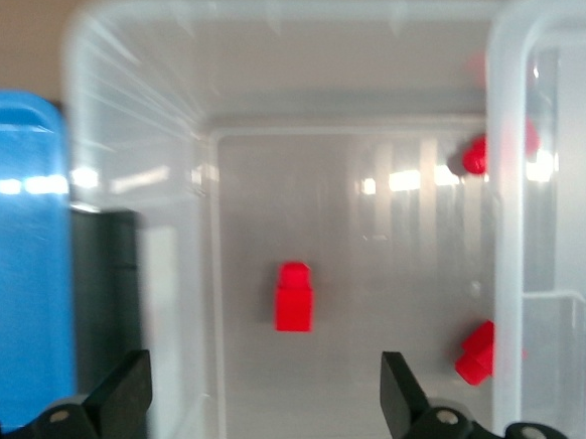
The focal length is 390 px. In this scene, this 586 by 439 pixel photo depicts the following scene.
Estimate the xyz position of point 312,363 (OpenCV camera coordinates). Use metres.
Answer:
(0.019, 0.140, 0.375)

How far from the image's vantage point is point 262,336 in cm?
37.3

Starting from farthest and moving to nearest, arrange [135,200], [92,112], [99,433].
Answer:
[135,200], [92,112], [99,433]

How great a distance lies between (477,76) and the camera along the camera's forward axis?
0.289 metres

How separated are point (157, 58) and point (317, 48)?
0.090 meters

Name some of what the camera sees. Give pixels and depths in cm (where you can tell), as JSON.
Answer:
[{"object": "red block", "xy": [293, 296], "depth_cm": 33.1}, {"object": "clear box", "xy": [136, 102]}, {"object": "blue tray", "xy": [9, 263], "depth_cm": 35.5}]

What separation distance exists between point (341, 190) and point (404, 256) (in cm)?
8.7

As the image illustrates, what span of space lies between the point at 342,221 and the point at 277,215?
0.202 ft

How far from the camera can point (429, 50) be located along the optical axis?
0.766 feet

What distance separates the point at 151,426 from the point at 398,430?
0.144m

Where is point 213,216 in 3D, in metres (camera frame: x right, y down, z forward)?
(-0.073, -0.002, 0.363)

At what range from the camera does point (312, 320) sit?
0.373 meters

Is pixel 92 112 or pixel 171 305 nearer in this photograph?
pixel 92 112

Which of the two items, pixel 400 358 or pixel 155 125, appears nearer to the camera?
pixel 400 358

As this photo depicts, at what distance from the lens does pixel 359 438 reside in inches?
15.00

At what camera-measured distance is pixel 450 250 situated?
0.373m

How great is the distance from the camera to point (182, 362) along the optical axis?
0.359 meters

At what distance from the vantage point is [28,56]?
34.5 centimetres
